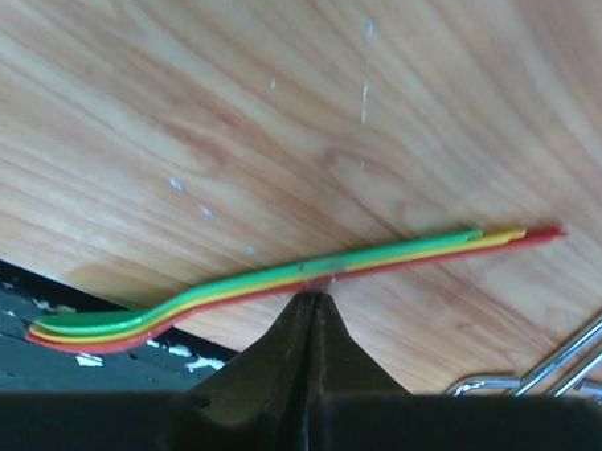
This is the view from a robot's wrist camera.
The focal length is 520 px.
Operator: More than 2 cm between the camera and point column 547, row 417? Yes or no?
Robot: Yes.
Operator: At what distance from the camera does point column 125, row 361 appear?
Robot: Approximately 16.7 cm.
Operator: From where this photo was taken, how far away is point column 588, row 411?
Robot: Approximately 3.2 cm.
